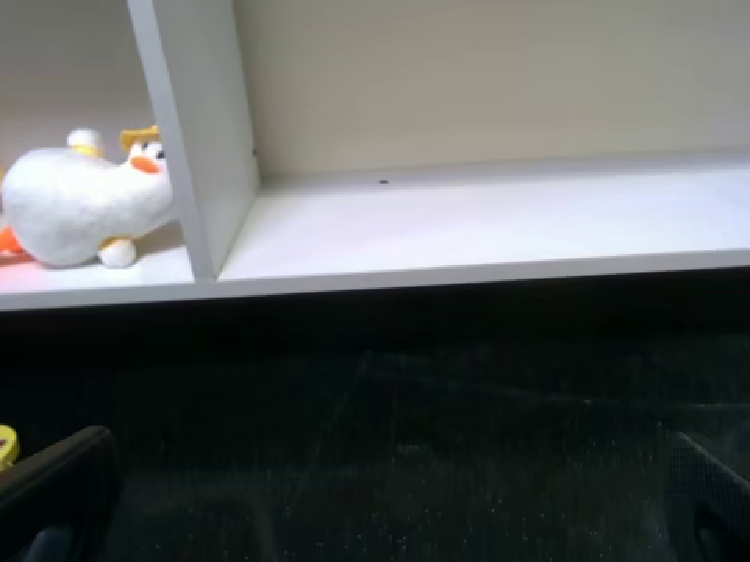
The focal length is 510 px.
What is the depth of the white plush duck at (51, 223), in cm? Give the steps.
True size ≈ 7.3 cm
Opposite edges: (47, 149), (54, 266)
Apparent size = √((54 − 47)² + (266 − 149)²) = 117 px
Distance = focal length × true size / apparent size = 510 × 7.3 / 117 = 31.8 cm
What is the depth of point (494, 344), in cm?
37.9
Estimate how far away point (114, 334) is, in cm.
42.3
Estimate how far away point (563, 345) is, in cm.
37.2
